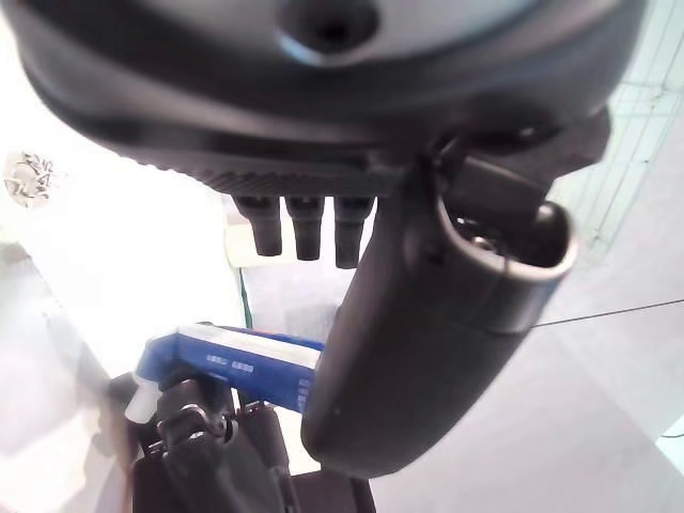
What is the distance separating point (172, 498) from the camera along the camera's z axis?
16.8cm

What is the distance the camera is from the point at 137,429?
18.6cm

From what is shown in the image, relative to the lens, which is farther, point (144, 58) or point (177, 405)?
point (177, 405)

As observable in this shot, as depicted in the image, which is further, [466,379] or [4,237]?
[4,237]

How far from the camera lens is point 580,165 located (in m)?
0.049

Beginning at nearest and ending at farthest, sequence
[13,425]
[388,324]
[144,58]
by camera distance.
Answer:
[144,58]
[388,324]
[13,425]

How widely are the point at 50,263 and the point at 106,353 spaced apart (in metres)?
0.056

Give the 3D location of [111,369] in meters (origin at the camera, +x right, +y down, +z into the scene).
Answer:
(-0.123, 0.054, 0.171)

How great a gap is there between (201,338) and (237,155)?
0.162 metres

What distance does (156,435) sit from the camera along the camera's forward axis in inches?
7.29

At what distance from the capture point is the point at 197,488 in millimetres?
150

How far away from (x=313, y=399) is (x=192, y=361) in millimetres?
124

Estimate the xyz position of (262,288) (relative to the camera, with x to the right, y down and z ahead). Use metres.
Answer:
(-0.168, 0.044, 0.670)

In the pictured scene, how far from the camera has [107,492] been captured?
156 mm

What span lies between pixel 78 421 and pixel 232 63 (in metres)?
0.172

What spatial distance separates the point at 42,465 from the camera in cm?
12.1

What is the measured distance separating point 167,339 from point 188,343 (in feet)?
0.044

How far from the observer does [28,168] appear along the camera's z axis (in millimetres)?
134

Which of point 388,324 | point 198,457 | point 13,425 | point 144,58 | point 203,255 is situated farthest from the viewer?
point 203,255

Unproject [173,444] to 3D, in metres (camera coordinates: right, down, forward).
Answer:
(-0.081, 0.085, 0.154)

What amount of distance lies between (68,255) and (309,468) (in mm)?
359

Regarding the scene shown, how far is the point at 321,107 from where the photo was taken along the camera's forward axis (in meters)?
0.047

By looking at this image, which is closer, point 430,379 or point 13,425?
point 430,379
